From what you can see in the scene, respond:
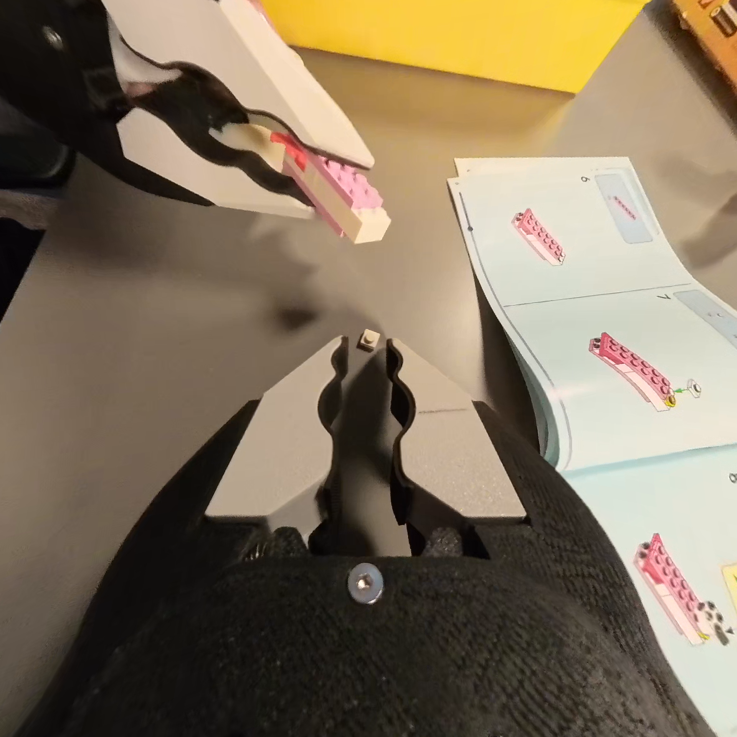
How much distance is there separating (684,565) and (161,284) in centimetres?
27.6

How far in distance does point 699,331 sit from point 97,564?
28.5 cm

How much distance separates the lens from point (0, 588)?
0.377ft

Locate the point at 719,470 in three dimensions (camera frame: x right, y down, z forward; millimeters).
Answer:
(169, 49, 149)

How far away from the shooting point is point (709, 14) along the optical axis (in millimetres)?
236

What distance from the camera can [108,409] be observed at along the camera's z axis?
5.38 inches

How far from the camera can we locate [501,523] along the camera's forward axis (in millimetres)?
63

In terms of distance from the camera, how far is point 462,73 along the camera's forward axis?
0.718 feet

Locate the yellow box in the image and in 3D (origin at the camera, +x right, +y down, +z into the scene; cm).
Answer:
(458, 39), at (5.8, -21.3, 20.0)

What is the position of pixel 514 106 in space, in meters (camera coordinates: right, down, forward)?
(0.102, -0.184, 0.218)

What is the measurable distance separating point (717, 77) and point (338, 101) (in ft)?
1.007

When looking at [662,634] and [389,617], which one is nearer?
[389,617]

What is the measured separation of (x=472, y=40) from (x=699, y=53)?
218 mm

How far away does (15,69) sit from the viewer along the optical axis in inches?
4.60

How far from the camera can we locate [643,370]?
0.138 metres

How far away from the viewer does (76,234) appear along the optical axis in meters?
0.160

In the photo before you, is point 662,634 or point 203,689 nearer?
point 203,689

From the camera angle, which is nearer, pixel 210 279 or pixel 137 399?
pixel 137 399

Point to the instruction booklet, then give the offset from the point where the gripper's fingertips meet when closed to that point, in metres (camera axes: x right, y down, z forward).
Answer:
(598, 318), offset (0.117, -0.012, 0.004)
